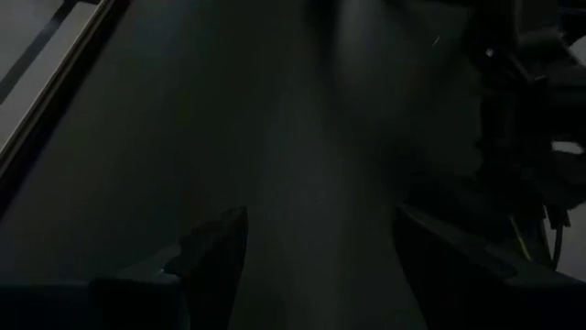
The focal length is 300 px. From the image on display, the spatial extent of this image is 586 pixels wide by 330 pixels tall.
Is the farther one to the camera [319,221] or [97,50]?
[97,50]

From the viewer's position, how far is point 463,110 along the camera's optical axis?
0.51m

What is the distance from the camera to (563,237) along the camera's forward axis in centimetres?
42.9

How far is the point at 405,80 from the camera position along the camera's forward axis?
1.738ft

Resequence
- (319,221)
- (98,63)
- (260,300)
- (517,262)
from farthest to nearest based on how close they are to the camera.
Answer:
1. (98,63)
2. (319,221)
3. (260,300)
4. (517,262)

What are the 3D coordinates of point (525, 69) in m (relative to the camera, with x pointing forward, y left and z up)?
(0.303, -0.238, 0.102)

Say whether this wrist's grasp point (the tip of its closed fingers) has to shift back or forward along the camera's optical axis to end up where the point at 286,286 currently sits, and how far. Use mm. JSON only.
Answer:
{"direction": "forward", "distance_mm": 262}

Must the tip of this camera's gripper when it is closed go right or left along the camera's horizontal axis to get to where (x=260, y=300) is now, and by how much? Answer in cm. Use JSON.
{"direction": "left", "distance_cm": 5.2}

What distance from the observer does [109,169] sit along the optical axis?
0.42 metres

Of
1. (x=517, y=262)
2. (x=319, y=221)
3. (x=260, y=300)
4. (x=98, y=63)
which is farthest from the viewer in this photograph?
(x=98, y=63)

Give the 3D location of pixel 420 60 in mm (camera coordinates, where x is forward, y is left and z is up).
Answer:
(552, -236, 200)

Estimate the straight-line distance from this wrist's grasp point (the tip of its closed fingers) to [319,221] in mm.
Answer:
306

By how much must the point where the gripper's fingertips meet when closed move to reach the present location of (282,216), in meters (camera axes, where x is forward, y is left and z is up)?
(0.299, 0.027, -0.048)

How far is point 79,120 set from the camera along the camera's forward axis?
444mm

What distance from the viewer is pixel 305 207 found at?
416mm

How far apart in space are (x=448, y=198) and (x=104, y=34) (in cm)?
63.3

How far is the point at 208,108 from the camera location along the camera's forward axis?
1.545 ft

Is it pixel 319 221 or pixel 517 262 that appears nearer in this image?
pixel 517 262

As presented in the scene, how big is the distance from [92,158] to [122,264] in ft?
0.54

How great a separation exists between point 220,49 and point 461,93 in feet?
1.44

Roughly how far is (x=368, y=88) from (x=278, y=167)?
218 millimetres

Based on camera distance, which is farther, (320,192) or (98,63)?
(98,63)

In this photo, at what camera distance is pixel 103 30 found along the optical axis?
51.4 cm

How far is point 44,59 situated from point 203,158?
1712mm

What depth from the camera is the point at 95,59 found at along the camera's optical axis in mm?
495

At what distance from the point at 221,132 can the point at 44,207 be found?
25.2 cm

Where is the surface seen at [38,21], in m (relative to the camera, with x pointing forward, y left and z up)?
(1.646, 1.436, 0.819)
